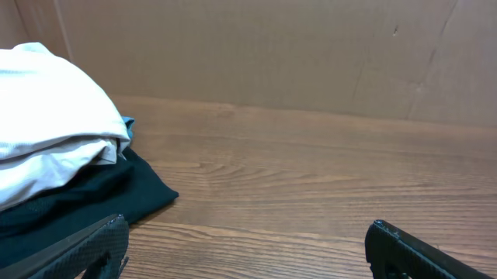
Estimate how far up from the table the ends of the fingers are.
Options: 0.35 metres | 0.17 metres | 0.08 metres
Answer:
0.17 metres
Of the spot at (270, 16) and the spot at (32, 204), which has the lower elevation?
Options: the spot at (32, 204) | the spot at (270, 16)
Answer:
the spot at (32, 204)
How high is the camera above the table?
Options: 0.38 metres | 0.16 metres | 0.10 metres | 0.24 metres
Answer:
0.24 metres
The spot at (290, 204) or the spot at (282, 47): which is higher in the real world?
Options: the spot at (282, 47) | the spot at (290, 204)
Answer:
the spot at (282, 47)
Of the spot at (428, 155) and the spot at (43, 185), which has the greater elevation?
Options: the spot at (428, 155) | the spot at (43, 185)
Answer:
the spot at (43, 185)
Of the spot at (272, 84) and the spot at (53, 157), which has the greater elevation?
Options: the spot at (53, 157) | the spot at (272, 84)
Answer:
the spot at (53, 157)
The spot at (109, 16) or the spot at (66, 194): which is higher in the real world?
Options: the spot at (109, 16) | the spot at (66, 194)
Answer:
the spot at (109, 16)
